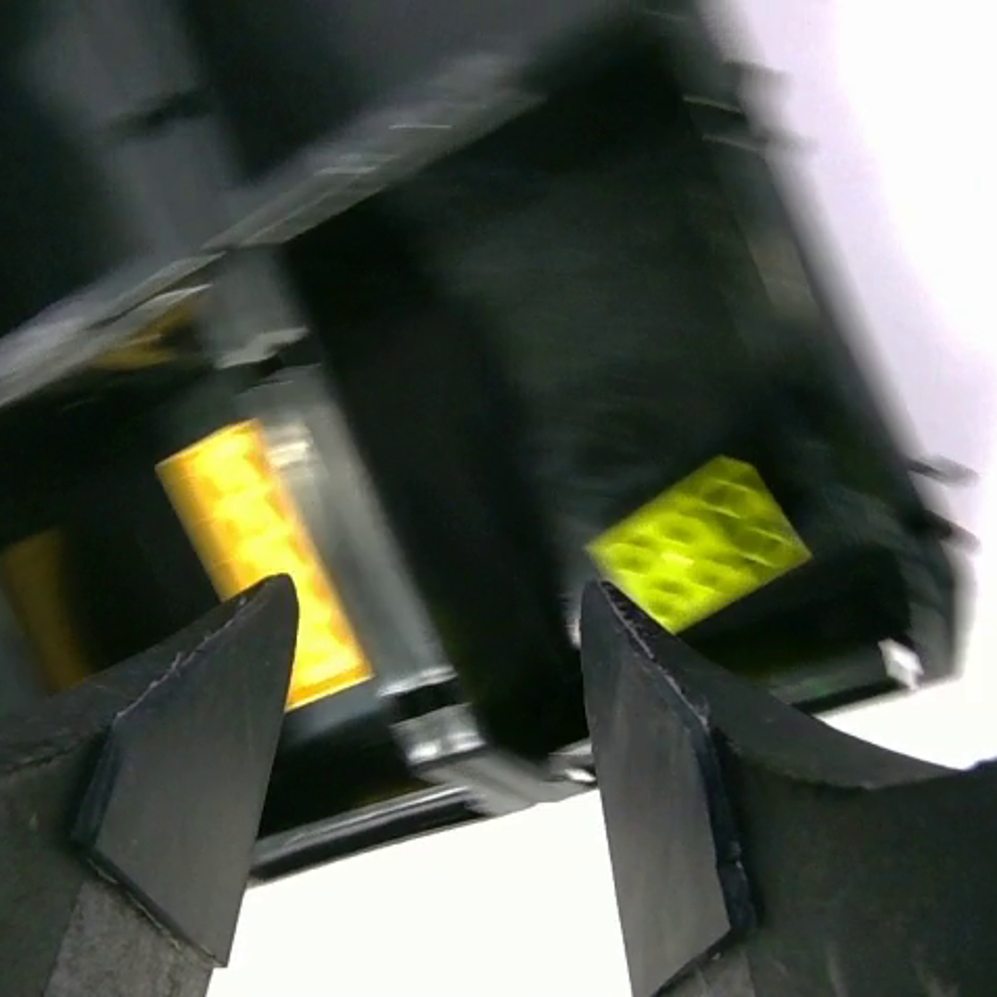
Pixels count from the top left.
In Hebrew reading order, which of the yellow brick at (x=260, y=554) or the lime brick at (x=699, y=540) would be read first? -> the lime brick
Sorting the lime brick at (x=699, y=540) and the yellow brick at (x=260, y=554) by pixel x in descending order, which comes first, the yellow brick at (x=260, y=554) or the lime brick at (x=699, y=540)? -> the lime brick
